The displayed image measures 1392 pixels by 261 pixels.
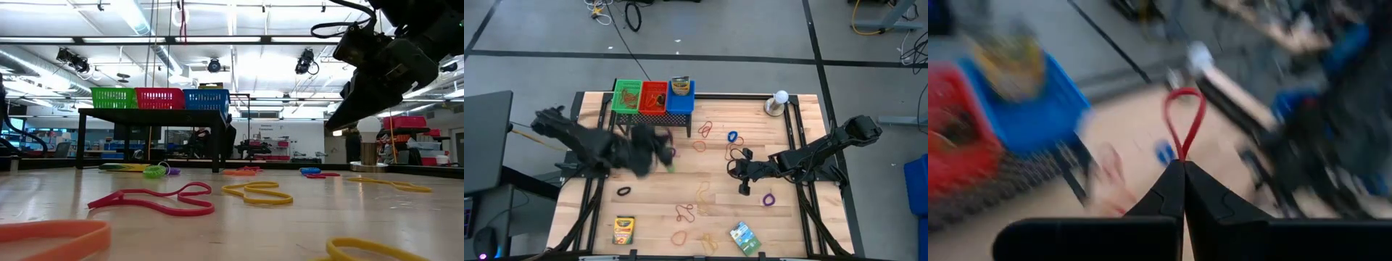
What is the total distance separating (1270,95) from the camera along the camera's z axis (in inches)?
98.19

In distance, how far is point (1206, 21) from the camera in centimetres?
303.0

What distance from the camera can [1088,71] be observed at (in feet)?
6.744

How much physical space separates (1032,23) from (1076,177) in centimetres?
249.1

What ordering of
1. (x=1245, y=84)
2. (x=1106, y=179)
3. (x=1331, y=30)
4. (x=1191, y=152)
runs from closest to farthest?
(x=1106, y=179) → (x=1191, y=152) → (x=1331, y=30) → (x=1245, y=84)

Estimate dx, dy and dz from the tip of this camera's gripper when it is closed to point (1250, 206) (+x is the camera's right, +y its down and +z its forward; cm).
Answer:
(1.5, 0.1, -4.5)

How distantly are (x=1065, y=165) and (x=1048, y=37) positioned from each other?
7.755 ft

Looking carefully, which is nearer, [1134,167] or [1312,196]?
[1134,167]

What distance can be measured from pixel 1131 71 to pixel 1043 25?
1049mm

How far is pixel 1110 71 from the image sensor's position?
84.21 inches

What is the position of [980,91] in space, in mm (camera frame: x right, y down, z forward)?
(-238, -54, 306)

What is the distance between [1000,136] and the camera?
0.831ft

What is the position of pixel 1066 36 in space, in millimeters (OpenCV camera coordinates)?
(-956, -959, 2327)

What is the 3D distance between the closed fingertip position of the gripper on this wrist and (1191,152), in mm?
476

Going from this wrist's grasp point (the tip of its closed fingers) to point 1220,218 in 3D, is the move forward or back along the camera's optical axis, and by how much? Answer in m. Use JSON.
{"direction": "back", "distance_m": 0.051}

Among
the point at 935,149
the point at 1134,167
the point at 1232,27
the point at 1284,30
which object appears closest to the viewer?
the point at 935,149

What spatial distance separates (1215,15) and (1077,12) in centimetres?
169.0

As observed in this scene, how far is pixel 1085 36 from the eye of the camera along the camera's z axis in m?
2.441

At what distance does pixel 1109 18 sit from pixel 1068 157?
293.9cm

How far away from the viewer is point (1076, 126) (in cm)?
32.9

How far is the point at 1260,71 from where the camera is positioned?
281.8 centimetres

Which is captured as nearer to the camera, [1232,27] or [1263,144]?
[1263,144]

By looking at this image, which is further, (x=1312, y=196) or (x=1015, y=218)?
(x=1312, y=196)

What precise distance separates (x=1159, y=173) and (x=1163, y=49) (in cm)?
242.4

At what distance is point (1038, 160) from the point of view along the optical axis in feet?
1.004

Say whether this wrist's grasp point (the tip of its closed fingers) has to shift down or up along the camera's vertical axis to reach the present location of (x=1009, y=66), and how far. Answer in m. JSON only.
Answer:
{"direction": "up", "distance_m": 0.107}

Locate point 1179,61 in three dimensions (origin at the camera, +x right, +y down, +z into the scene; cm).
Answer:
(19.2, -79.3, 260.6)
